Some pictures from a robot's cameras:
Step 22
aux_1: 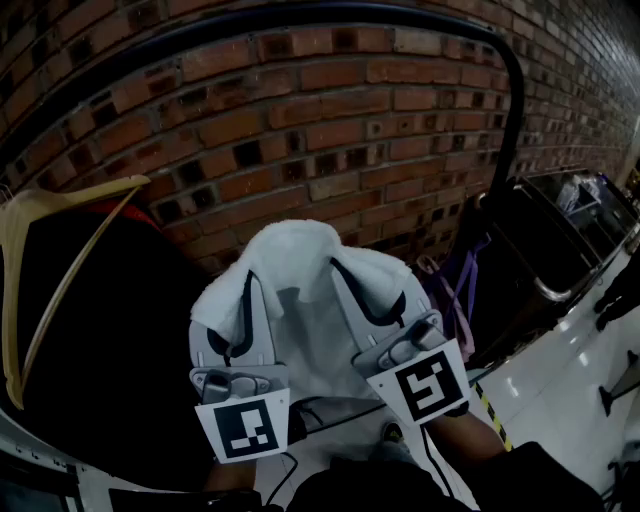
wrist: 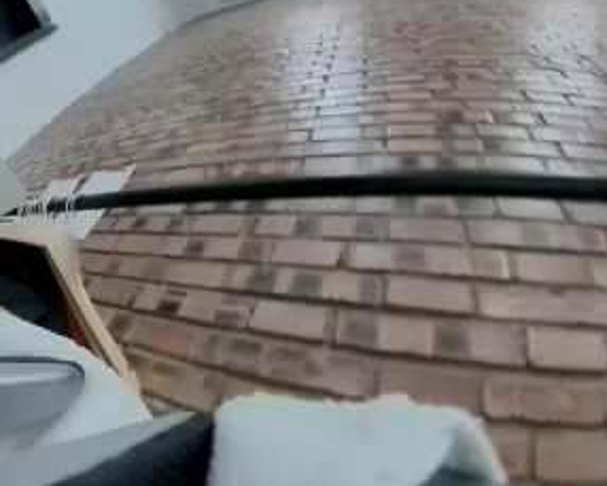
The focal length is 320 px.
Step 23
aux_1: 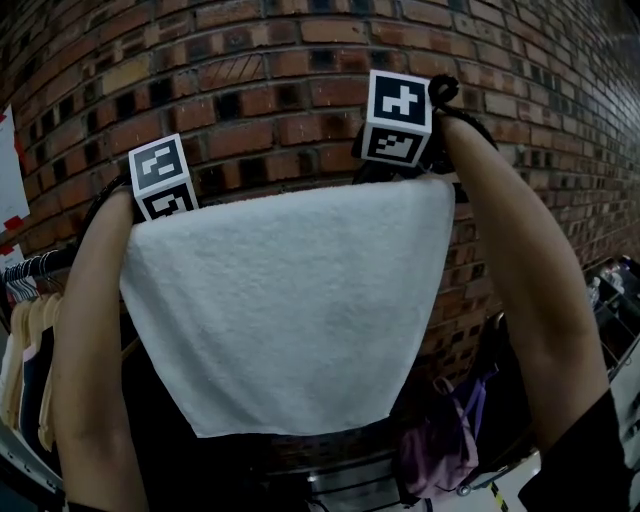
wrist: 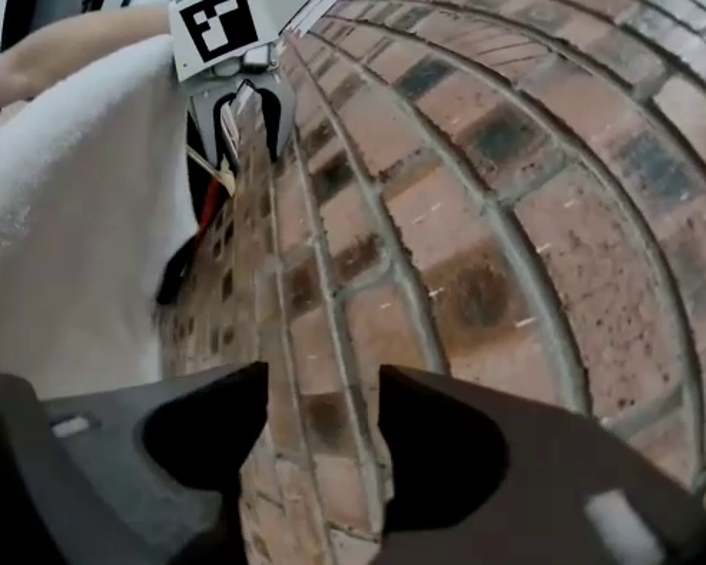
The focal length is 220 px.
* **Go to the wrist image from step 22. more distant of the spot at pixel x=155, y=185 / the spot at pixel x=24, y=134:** the spot at pixel x=24, y=134
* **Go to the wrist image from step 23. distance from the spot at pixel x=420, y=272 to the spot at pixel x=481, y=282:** 0.03 meters
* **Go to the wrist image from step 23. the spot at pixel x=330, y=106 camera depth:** 0.21 meters
